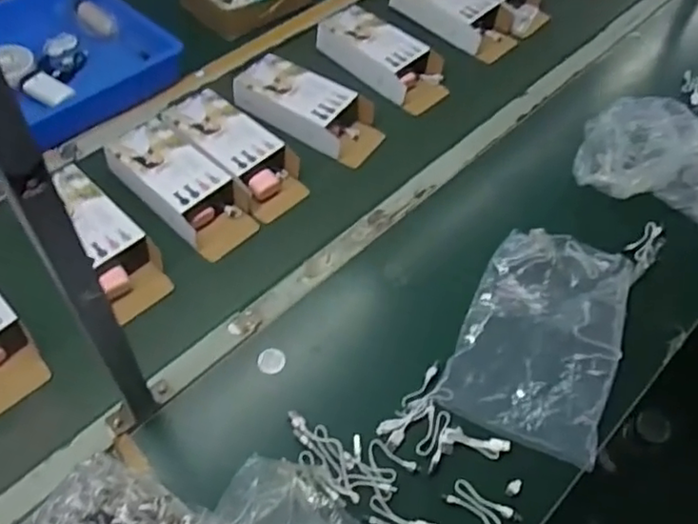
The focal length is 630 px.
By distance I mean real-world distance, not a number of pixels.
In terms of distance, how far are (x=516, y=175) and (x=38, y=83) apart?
98.3cm

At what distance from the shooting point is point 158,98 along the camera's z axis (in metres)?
1.040

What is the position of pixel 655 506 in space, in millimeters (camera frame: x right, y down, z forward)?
(623, 497, 1303)

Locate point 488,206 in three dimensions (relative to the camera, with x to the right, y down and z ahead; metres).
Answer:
(0.315, -0.126, 1.429)

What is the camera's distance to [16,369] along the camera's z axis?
0.758 m

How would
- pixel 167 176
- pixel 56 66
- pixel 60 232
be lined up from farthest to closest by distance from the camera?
pixel 56 66
pixel 167 176
pixel 60 232

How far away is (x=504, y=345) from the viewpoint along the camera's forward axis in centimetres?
79.9

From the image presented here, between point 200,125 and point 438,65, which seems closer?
point 200,125

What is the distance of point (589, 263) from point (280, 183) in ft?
1.492

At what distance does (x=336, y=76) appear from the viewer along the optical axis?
41.47 inches

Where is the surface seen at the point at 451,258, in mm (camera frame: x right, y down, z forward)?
(233, -8, 1435)

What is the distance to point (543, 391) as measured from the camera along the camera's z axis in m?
0.765

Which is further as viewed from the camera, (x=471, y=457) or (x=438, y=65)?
(x=438, y=65)

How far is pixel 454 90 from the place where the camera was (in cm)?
109.0

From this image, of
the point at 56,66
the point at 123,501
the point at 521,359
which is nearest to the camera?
the point at 123,501

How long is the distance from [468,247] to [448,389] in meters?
0.723

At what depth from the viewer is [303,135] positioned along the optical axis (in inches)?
38.32

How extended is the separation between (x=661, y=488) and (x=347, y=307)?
74.7 centimetres

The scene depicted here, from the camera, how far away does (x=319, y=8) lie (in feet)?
3.891

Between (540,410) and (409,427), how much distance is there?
0.155m

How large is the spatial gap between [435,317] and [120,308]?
788 millimetres

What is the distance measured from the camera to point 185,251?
858 millimetres
